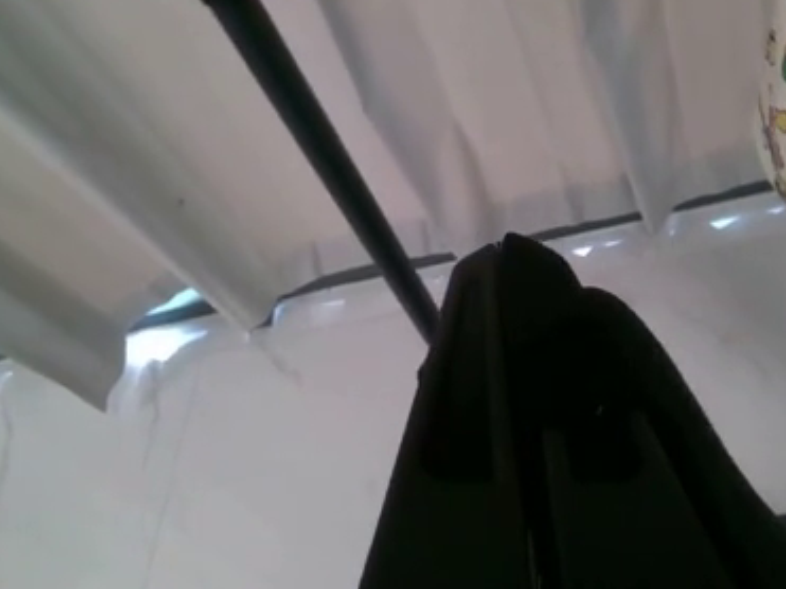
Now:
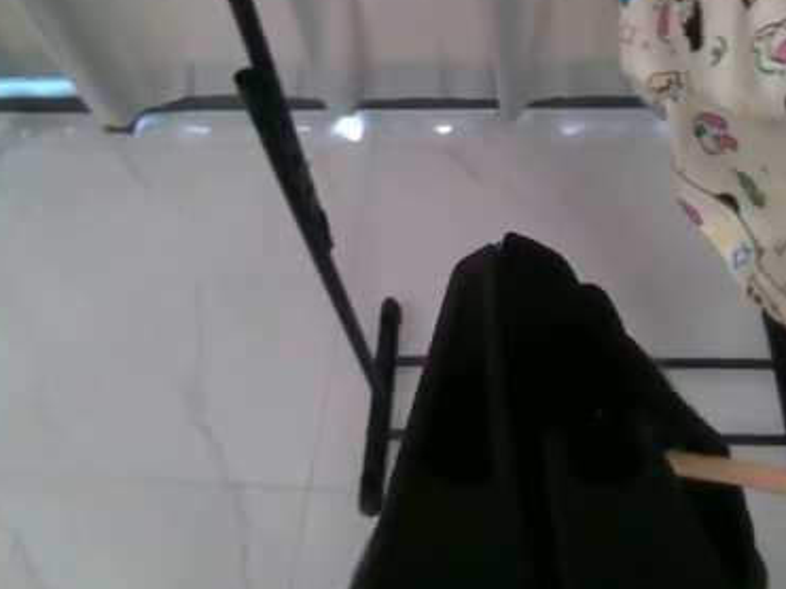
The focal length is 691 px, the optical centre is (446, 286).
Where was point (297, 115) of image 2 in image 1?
[427, 271]
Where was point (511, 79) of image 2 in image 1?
[649, 186]
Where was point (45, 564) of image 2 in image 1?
out of view
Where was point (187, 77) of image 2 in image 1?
[313, 258]
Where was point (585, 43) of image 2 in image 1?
[724, 132]
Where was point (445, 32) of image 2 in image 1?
[567, 158]
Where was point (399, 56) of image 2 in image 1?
[521, 190]
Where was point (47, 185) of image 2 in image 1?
[202, 395]
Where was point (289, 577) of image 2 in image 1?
out of view
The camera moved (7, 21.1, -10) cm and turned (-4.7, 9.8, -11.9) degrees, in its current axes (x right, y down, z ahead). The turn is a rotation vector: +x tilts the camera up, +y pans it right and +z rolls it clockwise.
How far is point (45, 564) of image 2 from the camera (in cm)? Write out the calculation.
Match in image 1: out of view, so can't triangulate
Estimated depth ≈ 112.5 cm
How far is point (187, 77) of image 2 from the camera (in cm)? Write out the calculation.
Match in image 1: (313, 258)
Lens distortion: small
Corrected for the turn = (313, 258) rotated by (4.7, -9.8, 11.9) degrees = (199, 157)
Disparity in y = 157 - 77 = 80 px
Pixels from centre = 157 - 286 = -129 px
Depth = (focal length * move down - pixels from centre * move ahead) / disparity = (691 * 21.1 - (-129) * (-10)) / 80 = (14580.1 - 1290) / 80 = 13290.1 / 80 = 166.1 cm
